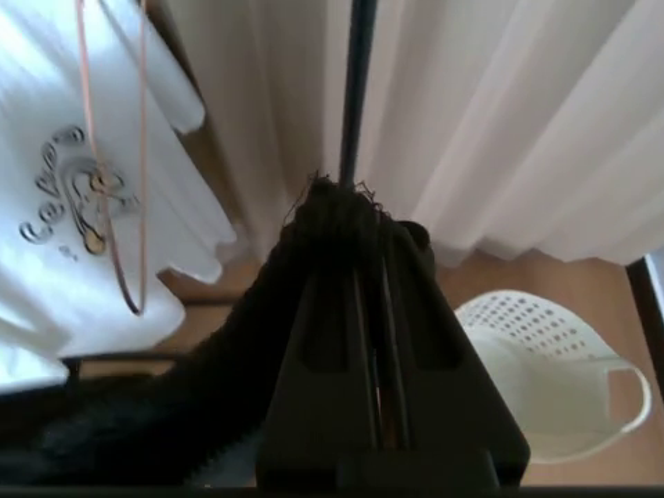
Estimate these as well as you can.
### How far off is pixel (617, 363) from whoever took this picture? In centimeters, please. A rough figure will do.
Somewhere near 100cm.

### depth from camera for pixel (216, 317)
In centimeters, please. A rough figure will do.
137cm, roughly.

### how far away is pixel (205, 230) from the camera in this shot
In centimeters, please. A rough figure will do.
93cm, roughly.

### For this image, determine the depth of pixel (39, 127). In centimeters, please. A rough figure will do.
It's roughly 52cm from the lens.

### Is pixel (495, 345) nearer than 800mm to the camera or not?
No

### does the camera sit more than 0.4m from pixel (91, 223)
Yes

